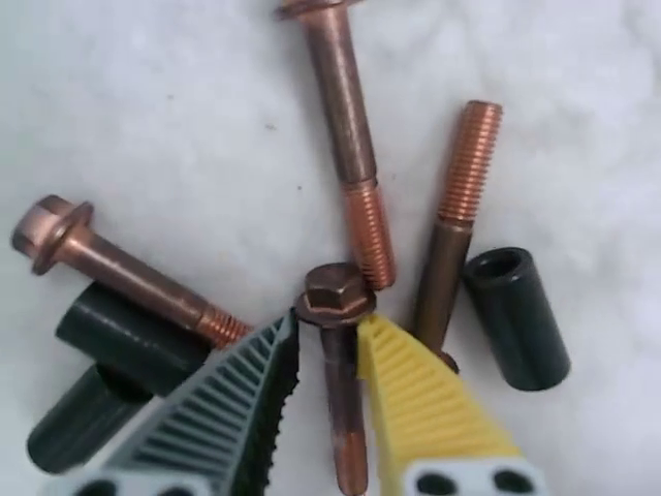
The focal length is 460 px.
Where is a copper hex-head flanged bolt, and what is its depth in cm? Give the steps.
Location: (473, 145)
Opposite edges: (434, 227), (471, 234)
Size in pixels = √((471 - 434)² + (234 - 227)²) = 38 px
Real size ≈ 1.0 cm
Depth = focal length · real size / size in pixels = 460 · 1.0 / 38 = 12.1 cm
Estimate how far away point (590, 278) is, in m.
0.141
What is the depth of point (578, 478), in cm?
16.6
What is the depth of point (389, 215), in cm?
13.7
